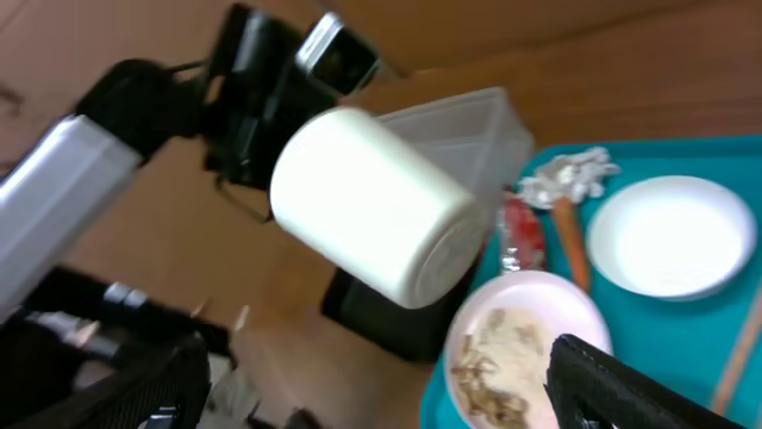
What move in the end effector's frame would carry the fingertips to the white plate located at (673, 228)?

282 mm right, 95 mm down and 259 mm forward

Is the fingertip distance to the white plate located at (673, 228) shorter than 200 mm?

No

